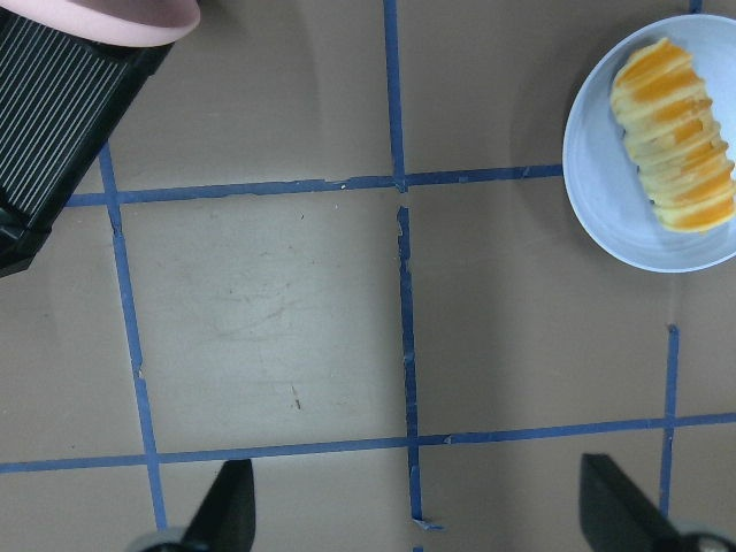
(1) Could you tell me the side and height adjustment to line the gripper up with the bread?
Solution: 20.1 cm right and 16.0 cm up
(2) How far forward until the jaws are level with the bread?
Solution: 25.6 cm
